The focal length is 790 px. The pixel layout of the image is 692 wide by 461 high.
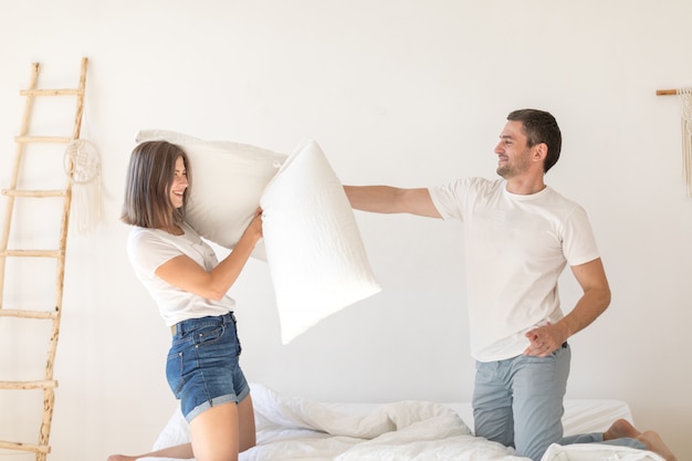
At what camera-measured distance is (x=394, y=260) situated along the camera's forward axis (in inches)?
150

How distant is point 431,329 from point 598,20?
1618 mm

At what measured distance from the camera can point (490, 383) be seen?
2.89 meters

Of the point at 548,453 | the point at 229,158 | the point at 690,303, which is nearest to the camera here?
the point at 548,453

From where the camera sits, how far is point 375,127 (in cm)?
378

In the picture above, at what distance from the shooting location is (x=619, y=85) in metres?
3.60

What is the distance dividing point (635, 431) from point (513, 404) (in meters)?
0.54

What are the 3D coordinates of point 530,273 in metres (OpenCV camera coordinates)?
(0.65, 0.15, 2.82)

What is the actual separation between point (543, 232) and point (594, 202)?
3.02 feet

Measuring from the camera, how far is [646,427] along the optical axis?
3664 millimetres

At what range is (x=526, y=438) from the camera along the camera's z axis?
2689 millimetres

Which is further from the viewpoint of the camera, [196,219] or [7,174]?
[7,174]

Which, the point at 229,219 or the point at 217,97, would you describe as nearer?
the point at 229,219

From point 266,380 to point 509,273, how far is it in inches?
62.6

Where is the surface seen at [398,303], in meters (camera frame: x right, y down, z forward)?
(0.25, 0.35, 3.82)

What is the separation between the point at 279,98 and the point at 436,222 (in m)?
0.97

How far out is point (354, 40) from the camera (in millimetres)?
3777

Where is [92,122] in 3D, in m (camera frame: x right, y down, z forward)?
(-1.28, -0.55, 4.01)

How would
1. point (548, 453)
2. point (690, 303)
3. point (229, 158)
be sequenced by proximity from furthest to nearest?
point (690, 303), point (229, 158), point (548, 453)

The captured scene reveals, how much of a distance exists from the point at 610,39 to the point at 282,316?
2.04 metres

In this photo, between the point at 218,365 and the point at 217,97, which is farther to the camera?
the point at 217,97

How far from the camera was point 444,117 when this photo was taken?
3729 mm

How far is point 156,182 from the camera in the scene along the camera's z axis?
261 centimetres
